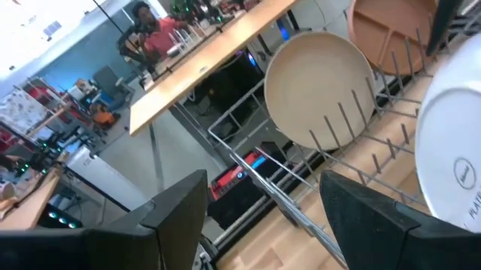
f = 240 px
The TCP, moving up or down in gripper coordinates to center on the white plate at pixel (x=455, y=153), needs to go 0.021m down.
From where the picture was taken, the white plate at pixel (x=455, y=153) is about 0.188m away.
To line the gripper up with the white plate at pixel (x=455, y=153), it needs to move 0.156m right.
